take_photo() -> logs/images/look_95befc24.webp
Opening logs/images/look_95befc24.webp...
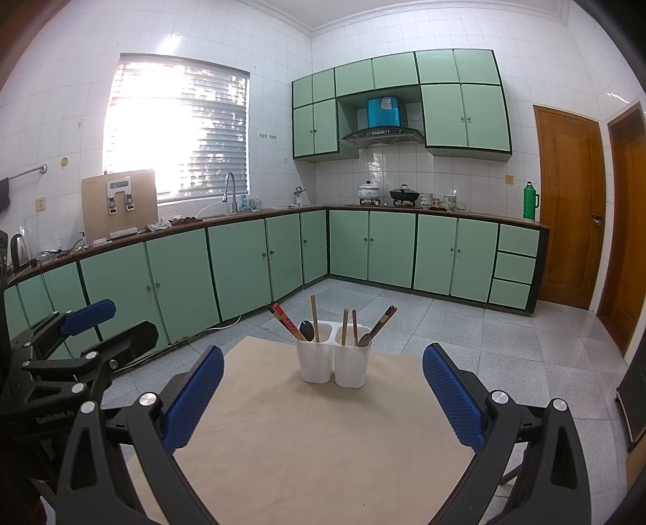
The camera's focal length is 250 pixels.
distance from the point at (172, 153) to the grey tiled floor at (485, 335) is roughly 2.76m
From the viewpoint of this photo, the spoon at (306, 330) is 0.50m away.
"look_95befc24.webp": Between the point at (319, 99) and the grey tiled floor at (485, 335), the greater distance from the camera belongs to the point at (319, 99).
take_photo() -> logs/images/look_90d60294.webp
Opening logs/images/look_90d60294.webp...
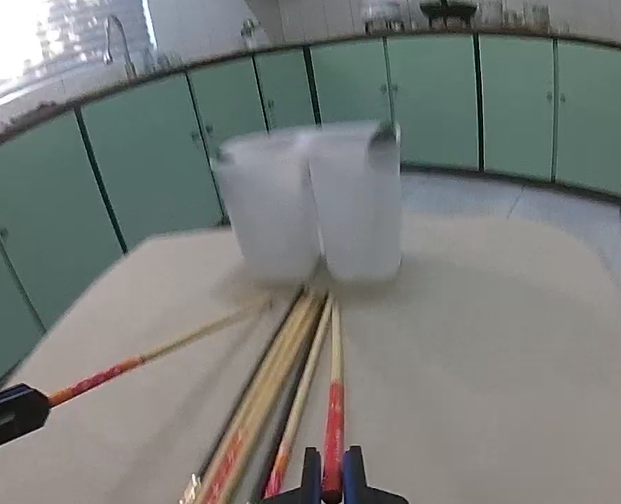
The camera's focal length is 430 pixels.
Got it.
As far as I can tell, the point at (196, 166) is 1.73m from the camera.
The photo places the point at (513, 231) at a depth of 0.42m.
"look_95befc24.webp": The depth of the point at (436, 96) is 1.60m.
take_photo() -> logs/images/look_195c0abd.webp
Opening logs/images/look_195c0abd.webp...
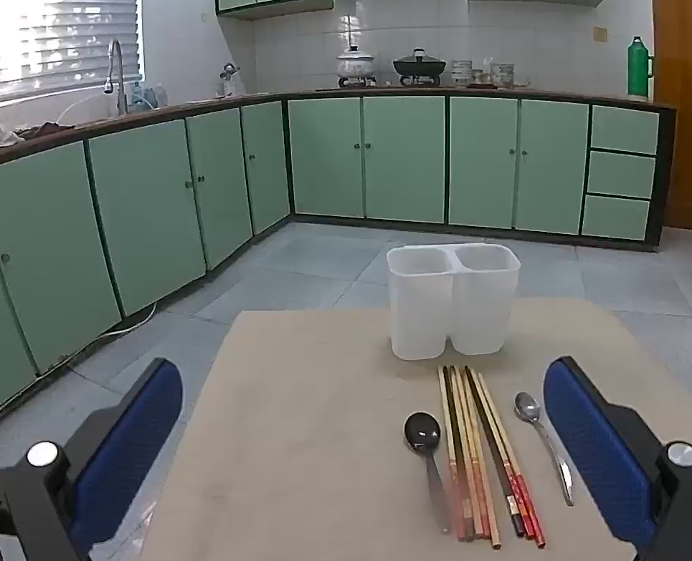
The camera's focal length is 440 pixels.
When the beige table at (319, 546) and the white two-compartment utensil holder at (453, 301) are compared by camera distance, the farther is the white two-compartment utensil holder.
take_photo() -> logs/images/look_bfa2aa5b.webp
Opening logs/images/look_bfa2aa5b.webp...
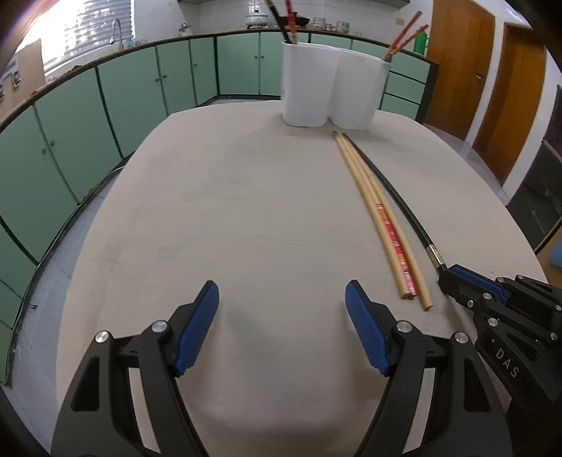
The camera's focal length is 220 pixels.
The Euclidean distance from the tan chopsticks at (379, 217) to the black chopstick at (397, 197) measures 0.04m.
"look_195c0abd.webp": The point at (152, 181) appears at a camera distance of 1.53m.
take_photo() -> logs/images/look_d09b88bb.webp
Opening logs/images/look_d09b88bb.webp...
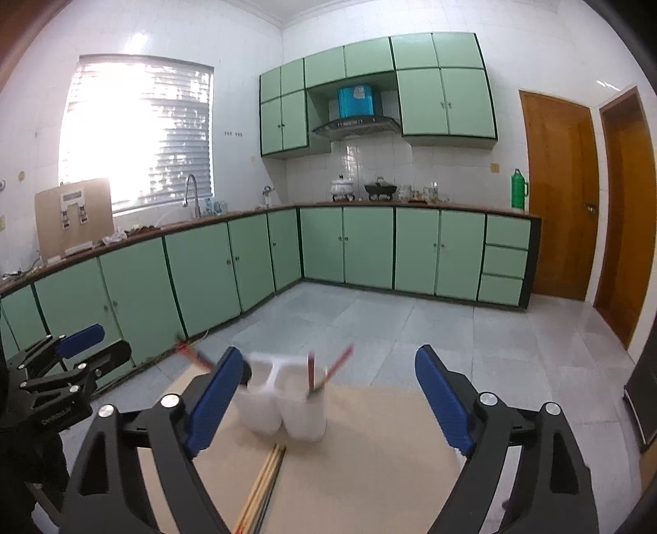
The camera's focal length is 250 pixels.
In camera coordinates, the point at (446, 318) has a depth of 1.68m.
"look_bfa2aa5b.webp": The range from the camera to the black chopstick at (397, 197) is 0.19m.
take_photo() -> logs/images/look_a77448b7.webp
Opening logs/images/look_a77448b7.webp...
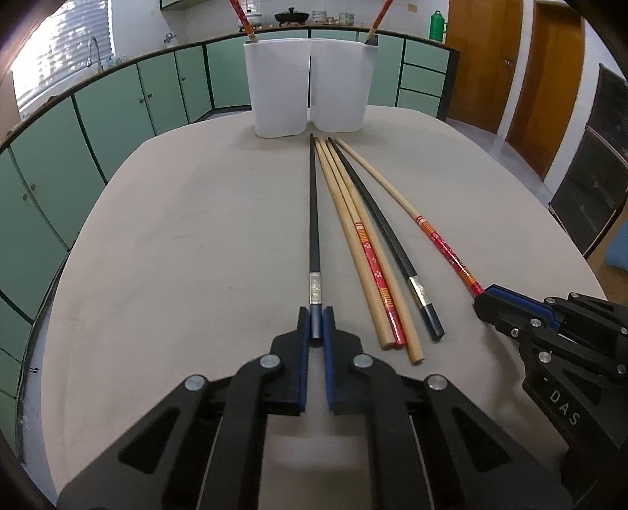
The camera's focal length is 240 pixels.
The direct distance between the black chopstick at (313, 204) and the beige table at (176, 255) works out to 0.11m.
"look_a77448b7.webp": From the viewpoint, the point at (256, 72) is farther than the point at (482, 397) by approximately 0.10m.
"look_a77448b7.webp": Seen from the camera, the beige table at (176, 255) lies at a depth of 0.15m.
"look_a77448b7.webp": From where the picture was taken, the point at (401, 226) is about 0.17m away.
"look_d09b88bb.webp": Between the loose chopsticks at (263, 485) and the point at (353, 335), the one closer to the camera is the loose chopsticks at (263, 485).
